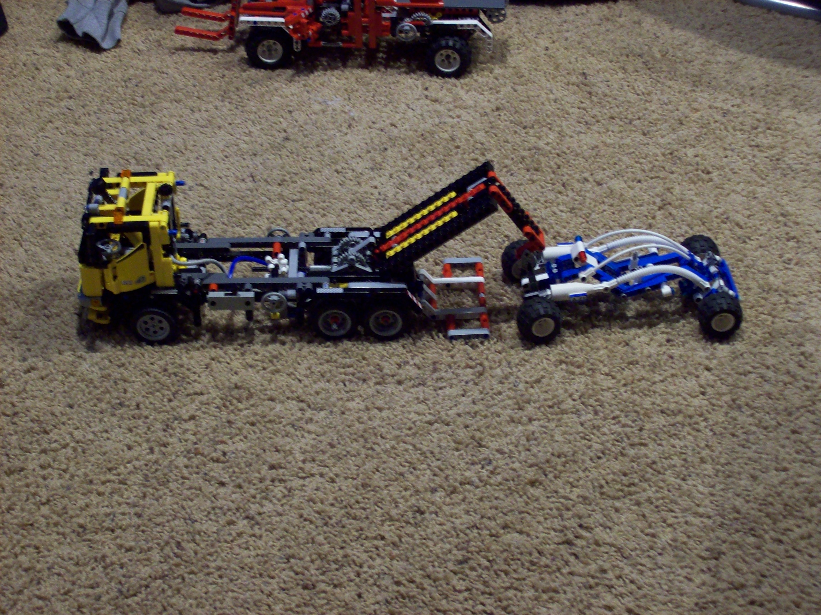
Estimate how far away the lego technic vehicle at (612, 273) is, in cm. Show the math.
Edge pixels: (505, 277), (731, 273)
Actual size ≈ 21.7 cm
Size in pixels = √((731 − 505)² + (277 − 273)²) = 226 px
Focal length ≈ 1660 px
Depth = focal length × actual size / size in pixels = 1660 × 21.7 / 226 = 159.4 cm
